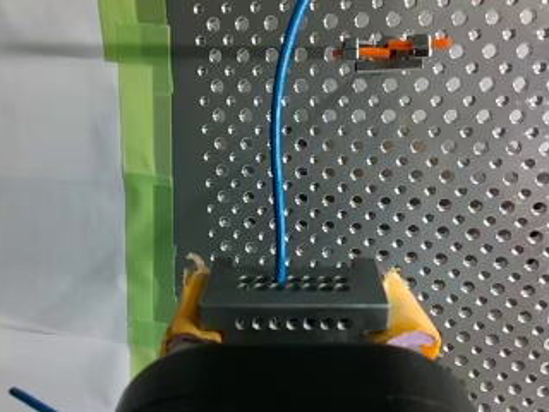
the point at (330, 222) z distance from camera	38.0 centimeters
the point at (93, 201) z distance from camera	41.8 centimeters
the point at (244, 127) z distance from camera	37.1 centimeters
